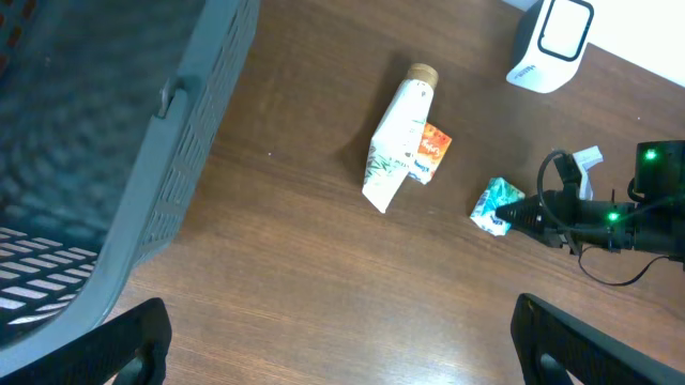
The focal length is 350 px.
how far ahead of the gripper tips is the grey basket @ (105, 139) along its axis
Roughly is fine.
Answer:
Approx. 334 mm.
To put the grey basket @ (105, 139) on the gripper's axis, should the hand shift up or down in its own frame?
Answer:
Down.
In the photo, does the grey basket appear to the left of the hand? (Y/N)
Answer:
Y.
